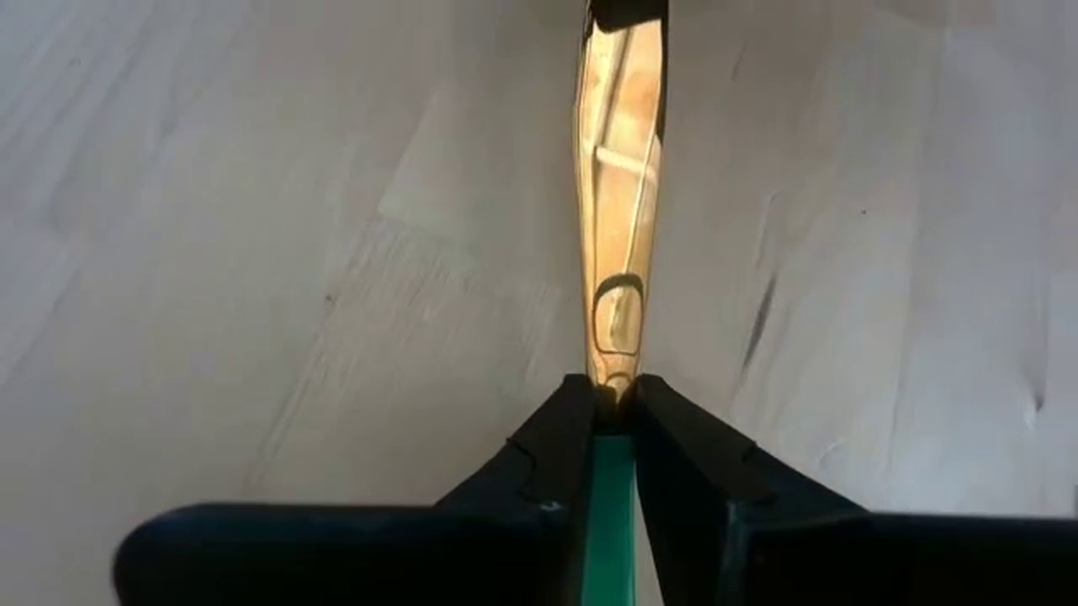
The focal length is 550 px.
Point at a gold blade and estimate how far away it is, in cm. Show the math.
Position in the image: (619, 86)
Edge pixels: (580, 207), (655, 210)
Span in the image = sqrt((655 - 580)^2 + (210 - 207)^2) = 75 px
Actual span ≈ 1.4 cm
Distance from the camera = focal length * actual span / span in the image = 550 * 1.4 / 75 = 10.3 cm
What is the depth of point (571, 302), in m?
0.13
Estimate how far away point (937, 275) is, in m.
0.15
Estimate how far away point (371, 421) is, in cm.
11.0
